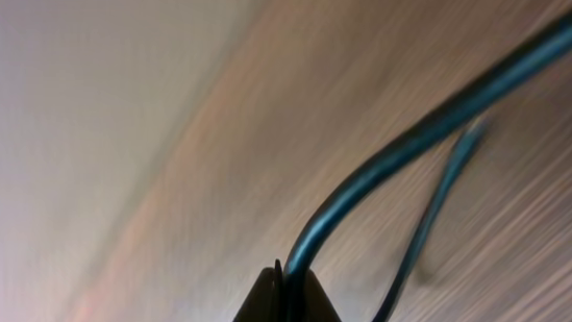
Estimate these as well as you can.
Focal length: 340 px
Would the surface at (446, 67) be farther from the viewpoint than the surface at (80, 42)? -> no
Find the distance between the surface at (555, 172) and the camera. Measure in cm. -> 14.9
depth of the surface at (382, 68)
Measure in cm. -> 21.0
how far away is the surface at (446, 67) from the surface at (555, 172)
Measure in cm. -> 7.6
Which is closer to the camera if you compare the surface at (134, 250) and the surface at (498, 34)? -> surface at (498, 34)
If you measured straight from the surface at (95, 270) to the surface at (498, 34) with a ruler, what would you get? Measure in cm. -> 38.7
